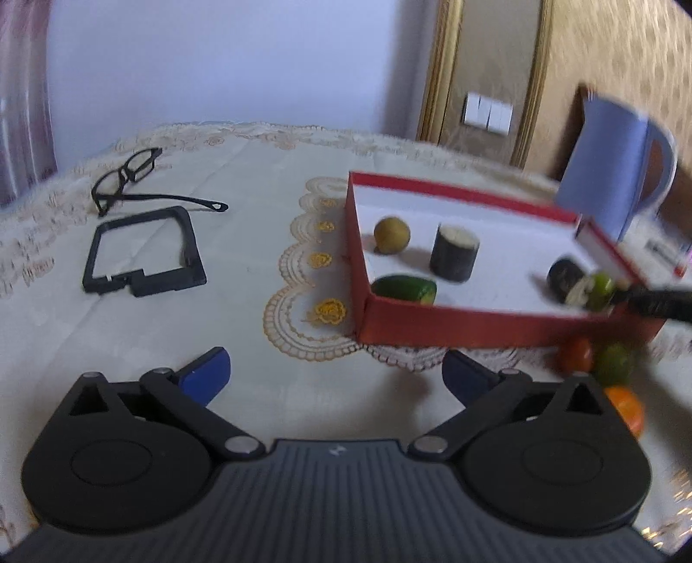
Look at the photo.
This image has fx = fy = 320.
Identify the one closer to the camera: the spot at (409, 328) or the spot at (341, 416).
spot at (341, 416)
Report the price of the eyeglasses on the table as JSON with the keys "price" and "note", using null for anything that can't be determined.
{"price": null, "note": "The price can't be told from the photo."}
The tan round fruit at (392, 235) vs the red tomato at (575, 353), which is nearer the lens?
red tomato
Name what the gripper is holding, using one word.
Nothing
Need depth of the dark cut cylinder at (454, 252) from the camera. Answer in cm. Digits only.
20.9
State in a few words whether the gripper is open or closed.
It is open
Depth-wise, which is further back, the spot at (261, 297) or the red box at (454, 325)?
spot at (261, 297)
